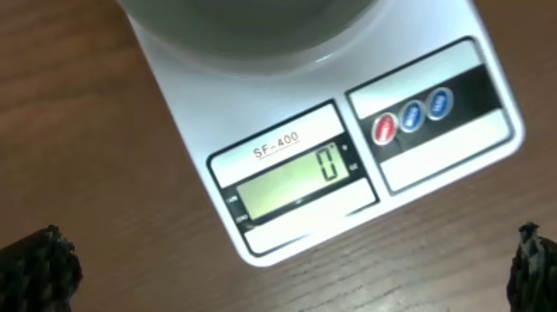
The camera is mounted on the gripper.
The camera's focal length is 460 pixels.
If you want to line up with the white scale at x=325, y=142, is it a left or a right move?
Right.
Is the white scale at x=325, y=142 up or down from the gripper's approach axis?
Down.
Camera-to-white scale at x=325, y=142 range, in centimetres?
Around 21.9 cm.
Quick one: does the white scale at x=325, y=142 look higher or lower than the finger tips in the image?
Higher.
